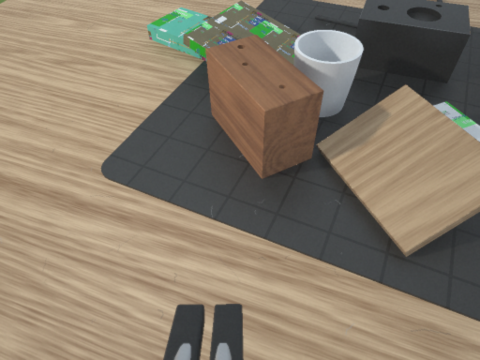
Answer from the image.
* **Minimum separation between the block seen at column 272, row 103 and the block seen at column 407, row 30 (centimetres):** 12 cm
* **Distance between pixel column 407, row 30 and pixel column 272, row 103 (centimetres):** 19 cm
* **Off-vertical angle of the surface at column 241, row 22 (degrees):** 77 degrees
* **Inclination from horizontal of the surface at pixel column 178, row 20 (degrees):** 0 degrees
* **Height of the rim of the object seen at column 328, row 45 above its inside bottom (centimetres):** 5 cm
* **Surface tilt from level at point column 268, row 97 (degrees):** 0 degrees
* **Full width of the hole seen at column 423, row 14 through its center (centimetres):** 3 cm
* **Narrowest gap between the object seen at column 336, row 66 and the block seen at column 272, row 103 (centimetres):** 2 cm
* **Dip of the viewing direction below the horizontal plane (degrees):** 48 degrees
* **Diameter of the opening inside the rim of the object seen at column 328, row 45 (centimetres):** 5 cm
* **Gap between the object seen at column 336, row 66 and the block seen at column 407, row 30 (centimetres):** 5 cm
